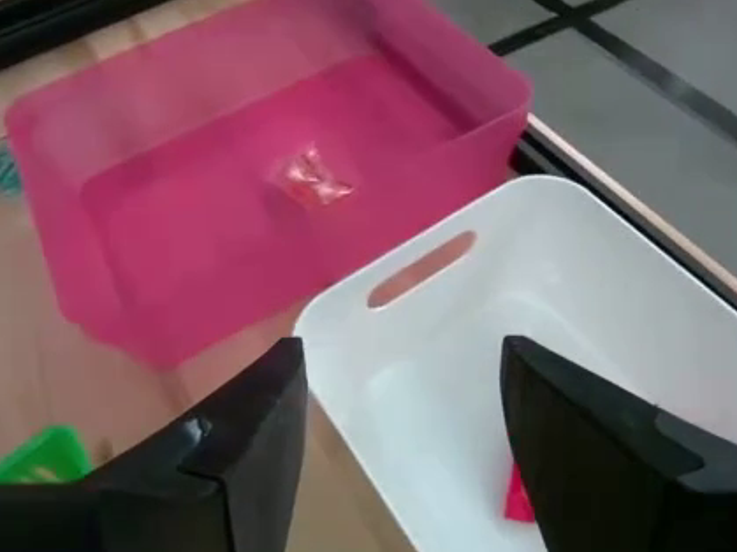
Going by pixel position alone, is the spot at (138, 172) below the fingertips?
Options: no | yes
no
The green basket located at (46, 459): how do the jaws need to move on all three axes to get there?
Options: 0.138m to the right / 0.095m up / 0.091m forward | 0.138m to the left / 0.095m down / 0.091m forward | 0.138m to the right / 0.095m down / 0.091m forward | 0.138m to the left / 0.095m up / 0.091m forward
0.138m to the left / 0.095m down / 0.091m forward
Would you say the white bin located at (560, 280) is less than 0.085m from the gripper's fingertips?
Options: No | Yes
No
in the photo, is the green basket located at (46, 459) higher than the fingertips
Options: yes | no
no
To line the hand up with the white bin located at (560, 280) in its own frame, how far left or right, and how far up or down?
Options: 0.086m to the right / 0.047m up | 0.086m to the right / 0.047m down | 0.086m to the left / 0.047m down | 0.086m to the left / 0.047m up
0.086m to the right / 0.047m down
